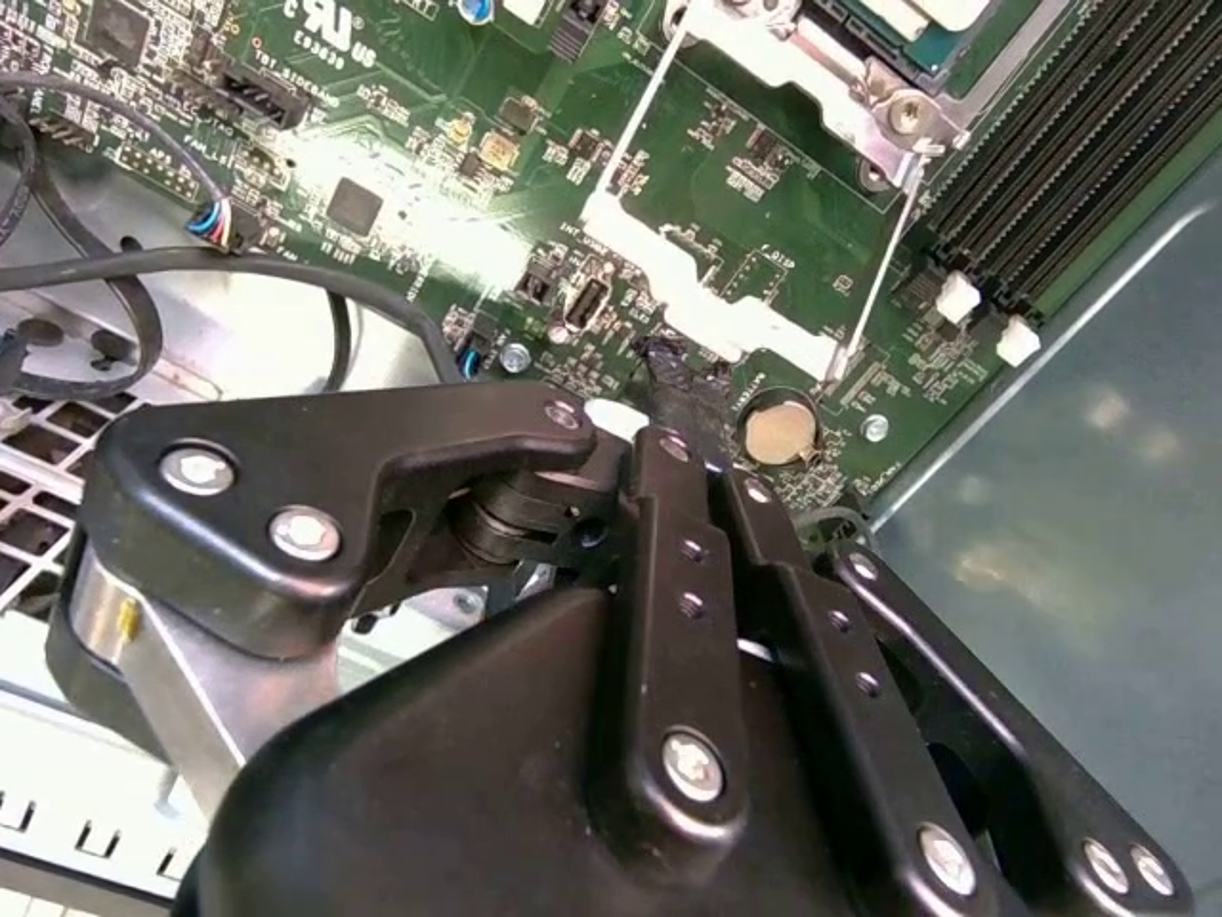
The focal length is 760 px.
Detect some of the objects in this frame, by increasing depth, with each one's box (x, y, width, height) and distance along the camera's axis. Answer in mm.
1. black cable: [0, 71, 227, 130], 166 mm
2. black memory slot: [1016, 61, 206, 237], 168 mm
3. black square chip: [500, 97, 38, 37], 169 mm
4. black memory slot: [957, 0, 244, 269], 170 mm
5. black memory slot: [928, 0, 223, 241], 170 mm
6. black memory slot: [987, 10, 235, 269], 175 mm
7. green circuit board: [0, 0, 1001, 508], 176 mm
8. black cable: [11, 164, 153, 237], 179 mm
9. black square chip: [327, 178, 57, 59], 181 mm
10. black cable: [0, 248, 462, 134], 183 mm
11. black cable: [321, 290, 34, 104], 201 mm
12. black cable: [792, 506, 84, 44], 224 mm

